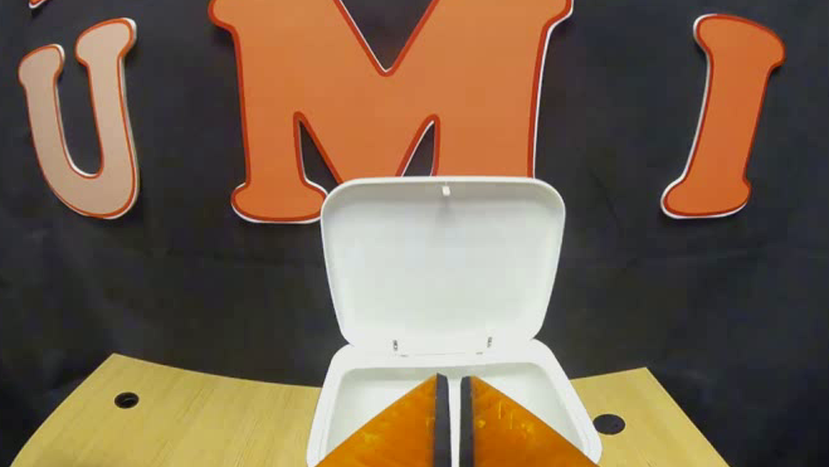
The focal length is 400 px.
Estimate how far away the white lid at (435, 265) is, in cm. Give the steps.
Physical span ≈ 20.5 cm
Edge pixels: (326, 265), (556, 265)
Span in the image = 556 - 326 = 230 px
Distance from the camera = focal length × physical span / span in the image = 400 × 20.5 / 230 = 35.7 cm
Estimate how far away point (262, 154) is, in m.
0.386
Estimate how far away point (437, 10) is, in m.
0.344
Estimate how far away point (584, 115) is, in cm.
39.8
